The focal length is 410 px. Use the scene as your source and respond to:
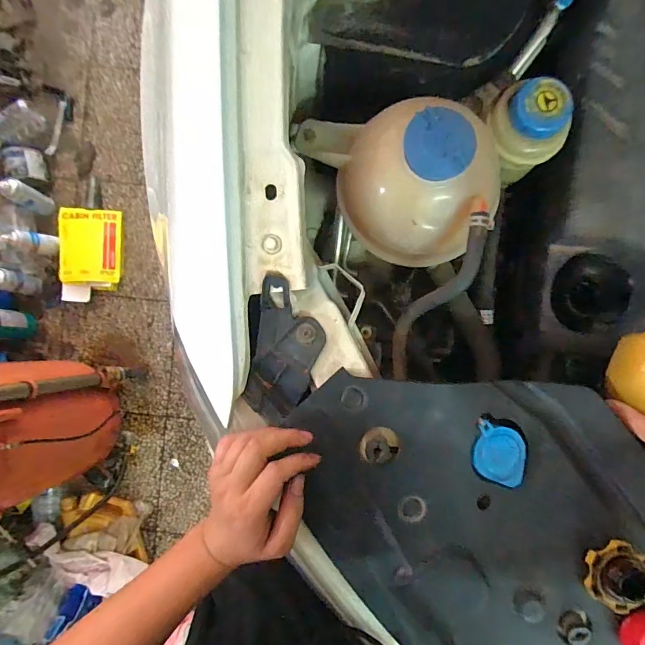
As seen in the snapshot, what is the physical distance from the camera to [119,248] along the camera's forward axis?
54.99 inches

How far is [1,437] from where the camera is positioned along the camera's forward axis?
89.2cm

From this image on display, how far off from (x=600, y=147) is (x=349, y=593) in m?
0.541

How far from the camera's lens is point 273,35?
36.4 cm

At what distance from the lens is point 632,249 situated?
0.456 metres

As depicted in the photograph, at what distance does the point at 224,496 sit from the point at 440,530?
0.687 feet

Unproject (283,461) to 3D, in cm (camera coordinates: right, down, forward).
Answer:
(-3.2, 11.6, 32.9)

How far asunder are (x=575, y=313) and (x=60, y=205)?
157.8cm

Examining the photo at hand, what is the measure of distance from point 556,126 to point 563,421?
0.300 m

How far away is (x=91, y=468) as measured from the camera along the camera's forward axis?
1.294m

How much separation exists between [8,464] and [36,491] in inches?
7.33

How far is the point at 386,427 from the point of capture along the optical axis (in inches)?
14.63

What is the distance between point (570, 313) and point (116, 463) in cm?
138.4

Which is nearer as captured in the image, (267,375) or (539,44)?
(267,375)

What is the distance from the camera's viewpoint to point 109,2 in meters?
1.477

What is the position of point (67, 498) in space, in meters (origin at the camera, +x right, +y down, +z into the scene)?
(-0.815, 0.566, 1.287)

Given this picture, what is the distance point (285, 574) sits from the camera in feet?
1.590

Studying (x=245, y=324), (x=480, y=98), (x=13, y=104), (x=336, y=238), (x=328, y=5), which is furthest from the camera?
(x=13, y=104)

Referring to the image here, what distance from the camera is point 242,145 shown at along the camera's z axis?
36.7 centimetres

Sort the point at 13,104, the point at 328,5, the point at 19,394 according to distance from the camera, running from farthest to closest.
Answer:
the point at 13,104
the point at 19,394
the point at 328,5

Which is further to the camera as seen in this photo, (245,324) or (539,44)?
(539,44)

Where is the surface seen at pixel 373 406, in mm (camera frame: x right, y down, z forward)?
(47, 79, 370)

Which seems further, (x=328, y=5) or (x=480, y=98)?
(x=480, y=98)
